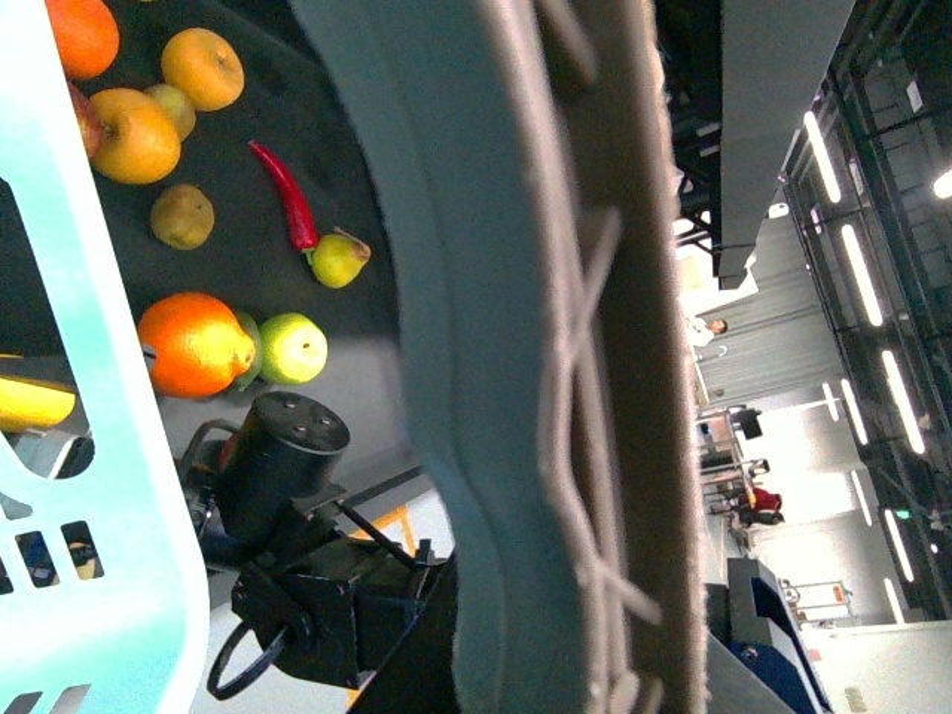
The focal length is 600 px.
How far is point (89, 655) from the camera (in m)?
0.202
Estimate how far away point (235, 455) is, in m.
0.335
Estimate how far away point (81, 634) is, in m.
0.205
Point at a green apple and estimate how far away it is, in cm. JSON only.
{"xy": [293, 345], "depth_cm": 61.2}
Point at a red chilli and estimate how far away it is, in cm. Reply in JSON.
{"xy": [284, 194], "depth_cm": 74.1}
